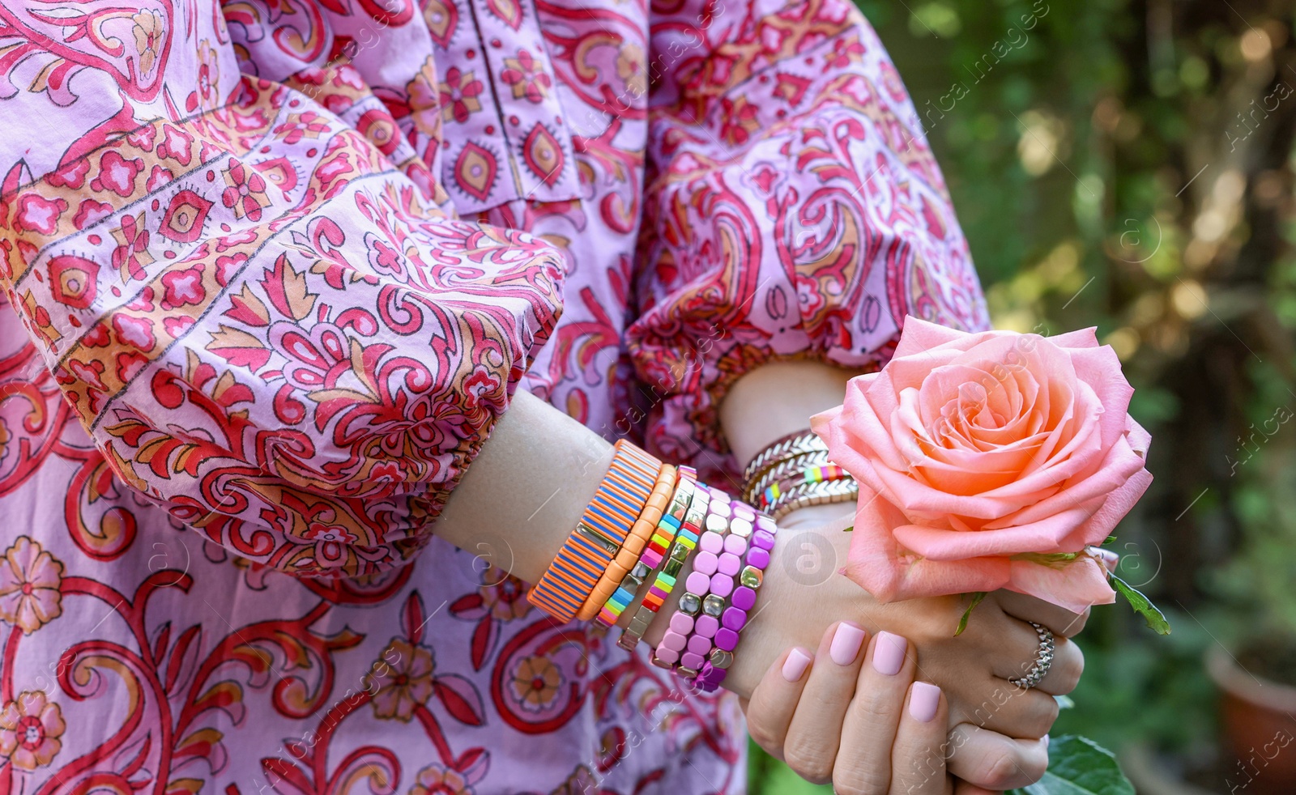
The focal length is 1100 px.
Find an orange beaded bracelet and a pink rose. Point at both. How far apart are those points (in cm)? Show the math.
Orange beaded bracelet: at (598, 533), depth ≈ 36.8 cm
Pink rose: at (988, 465), depth ≈ 32.6 cm
Difference in the image plane ≈ 12.1 cm
Depth difference = 36.8 - 32.6 = 4.2 cm
Total distance = √(difference in the image plane² + depth difference²) = √(12.1² + 4.2²) = 12.8 cm
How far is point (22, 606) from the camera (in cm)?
37.1
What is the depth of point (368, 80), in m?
0.414
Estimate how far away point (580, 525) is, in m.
0.369
